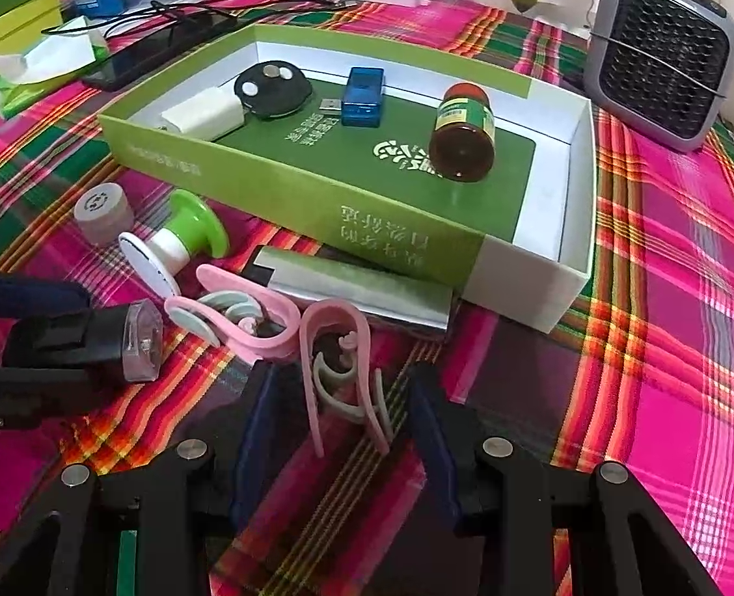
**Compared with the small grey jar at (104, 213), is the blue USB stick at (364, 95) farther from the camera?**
Yes

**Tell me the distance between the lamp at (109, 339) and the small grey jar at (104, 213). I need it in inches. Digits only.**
2.7

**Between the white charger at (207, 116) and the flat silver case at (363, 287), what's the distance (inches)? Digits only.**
5.1

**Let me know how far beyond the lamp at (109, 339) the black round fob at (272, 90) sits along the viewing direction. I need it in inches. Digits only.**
3.8

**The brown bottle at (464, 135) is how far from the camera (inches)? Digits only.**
6.4

